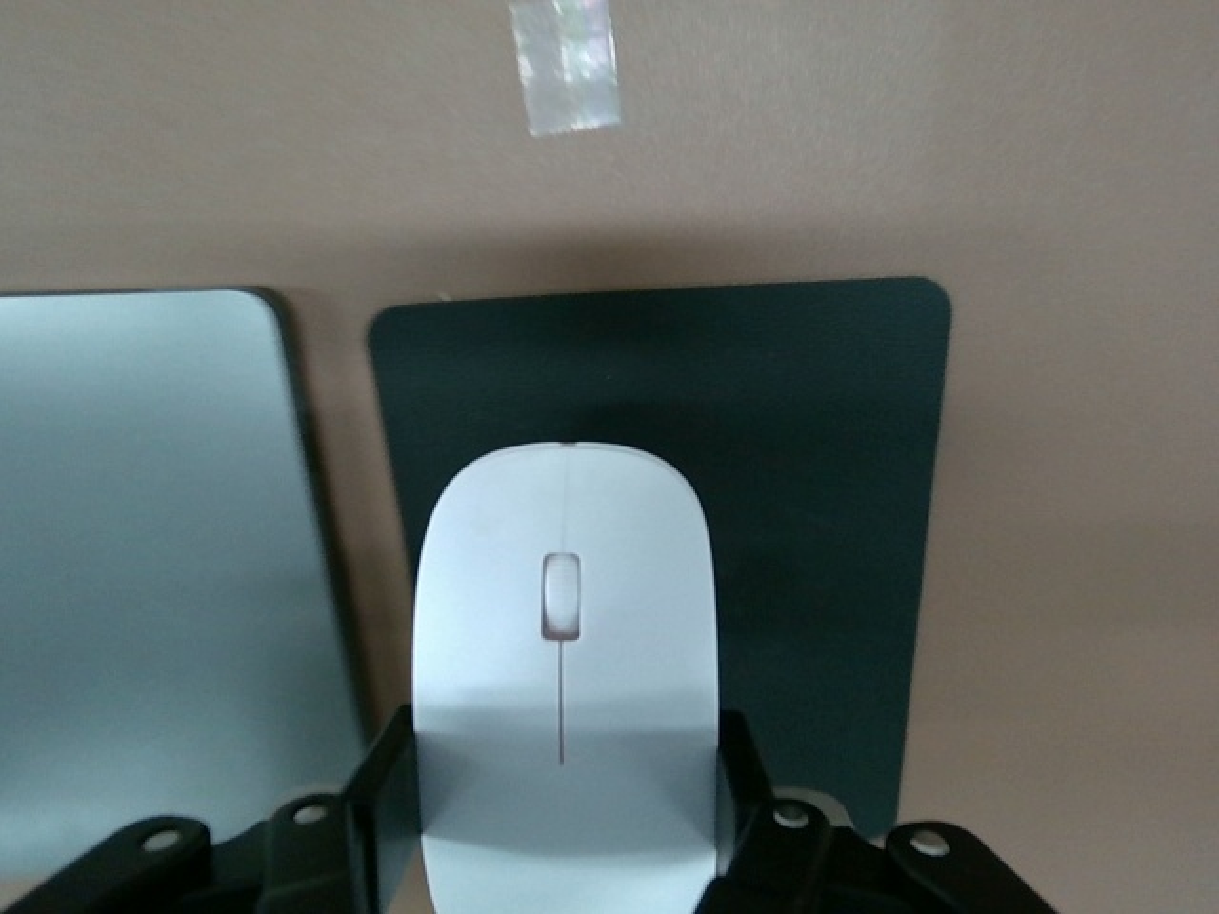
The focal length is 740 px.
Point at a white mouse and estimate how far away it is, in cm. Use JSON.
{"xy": [564, 695], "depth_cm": 13.8}
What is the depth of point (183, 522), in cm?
22.0
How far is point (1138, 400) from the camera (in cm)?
20.9
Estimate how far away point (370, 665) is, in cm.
24.9
